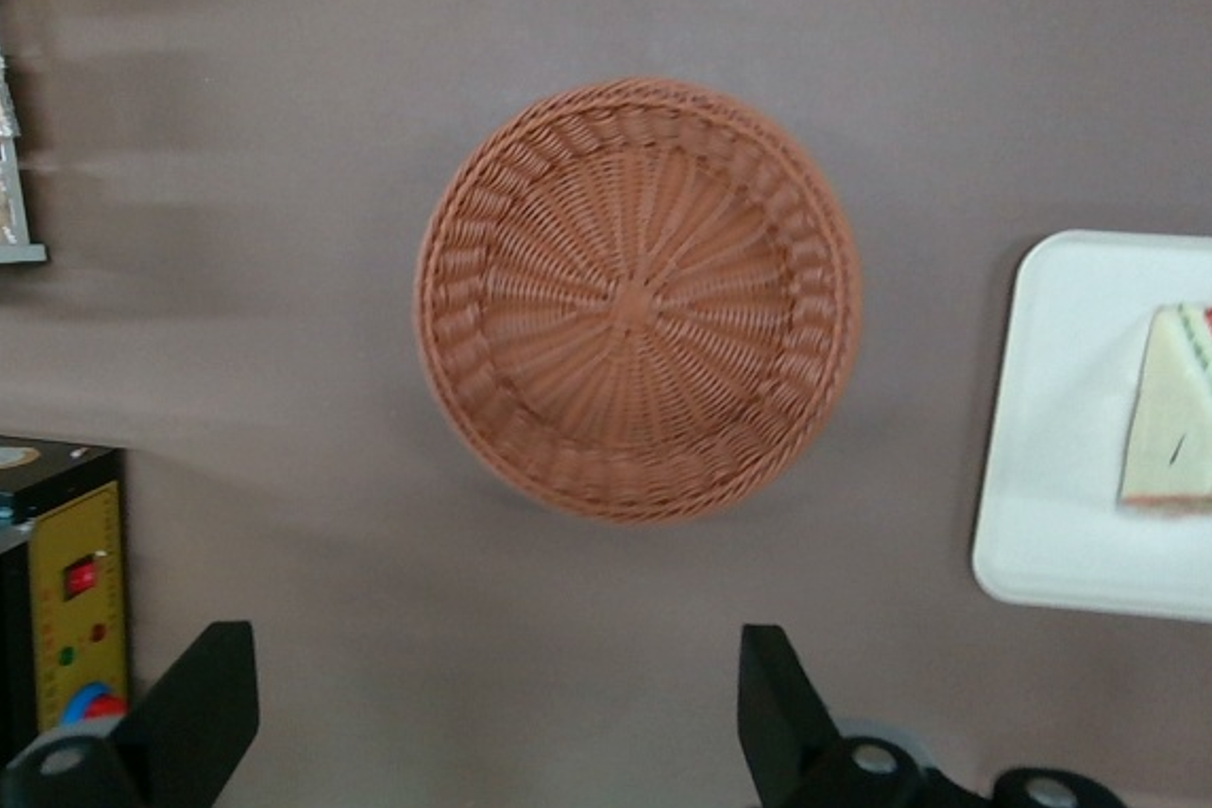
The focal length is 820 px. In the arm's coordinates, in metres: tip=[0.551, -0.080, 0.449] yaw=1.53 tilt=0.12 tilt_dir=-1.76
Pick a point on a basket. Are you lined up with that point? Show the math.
Basket: at (640, 272)
Where the gripper would land: (617, 357)
Offset right in the image ≈ 0.017 m
Offset up in the image ≈ 0.061 m
Image right, in the arm's axes = (cos(yaw), sin(yaw)) = (cos(1.53), sin(1.53)) = (0.041, 0.999)
Image up, in the arm's axes = (-sin(yaw), cos(yaw)) = (-0.999, 0.041)
Move = offset right × image right + offset up × image up = 0.017 × (0.041, 0.999) + 0.061 × (-0.999, 0.041) = (-0.060, 0.019) m
Goal = tip + move = (0.551, -0.080) + (-0.060, 0.019) = (0.491, -0.061) m
Length of the move = √((-0.060)² + 0.019²) = 0.063 m
Lined up (within 0.02 m)? 0.063 ≥ 0.02, so no
